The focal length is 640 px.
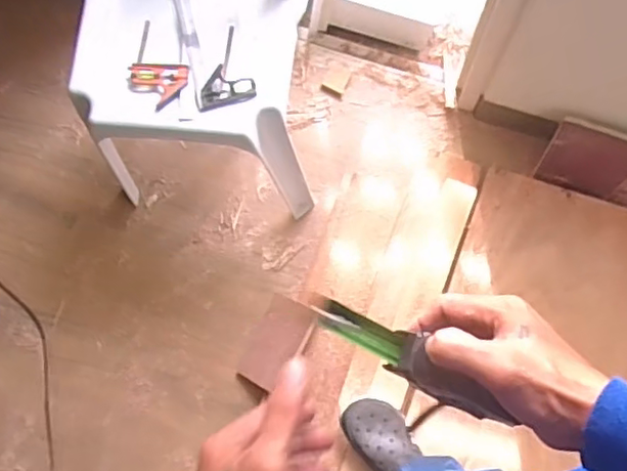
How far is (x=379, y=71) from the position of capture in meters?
1.507

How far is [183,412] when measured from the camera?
1.369m

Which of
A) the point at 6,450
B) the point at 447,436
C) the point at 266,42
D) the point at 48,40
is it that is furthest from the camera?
the point at 48,40

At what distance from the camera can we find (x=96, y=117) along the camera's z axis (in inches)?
42.75

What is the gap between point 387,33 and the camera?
60.98 inches

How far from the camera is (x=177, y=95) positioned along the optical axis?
1081 mm

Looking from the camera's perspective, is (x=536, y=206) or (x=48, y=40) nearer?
(x=536, y=206)

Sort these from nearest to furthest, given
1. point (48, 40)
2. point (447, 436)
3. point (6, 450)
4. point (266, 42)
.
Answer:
point (266, 42) → point (447, 436) → point (6, 450) → point (48, 40)

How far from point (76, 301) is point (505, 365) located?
123.5 cm

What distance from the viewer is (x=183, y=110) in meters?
1.078

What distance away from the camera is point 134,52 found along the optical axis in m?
1.096

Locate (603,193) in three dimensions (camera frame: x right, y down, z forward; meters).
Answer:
(0.621, -0.091, 1.363)

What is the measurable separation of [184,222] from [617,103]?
0.993 m

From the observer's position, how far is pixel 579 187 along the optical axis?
4.498 ft

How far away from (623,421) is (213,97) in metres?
0.864

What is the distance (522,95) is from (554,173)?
18.5 centimetres

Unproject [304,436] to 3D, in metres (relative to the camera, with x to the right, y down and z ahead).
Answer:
(-0.007, 0.154, 0.487)

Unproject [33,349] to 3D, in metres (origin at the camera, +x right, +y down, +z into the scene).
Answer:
(-0.633, 0.258, 1.440)

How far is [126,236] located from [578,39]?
107.5cm

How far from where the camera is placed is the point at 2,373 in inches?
56.14

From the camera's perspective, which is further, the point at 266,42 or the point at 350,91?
the point at 350,91

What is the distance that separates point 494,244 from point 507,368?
1.036 meters

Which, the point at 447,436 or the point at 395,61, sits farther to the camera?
the point at 395,61
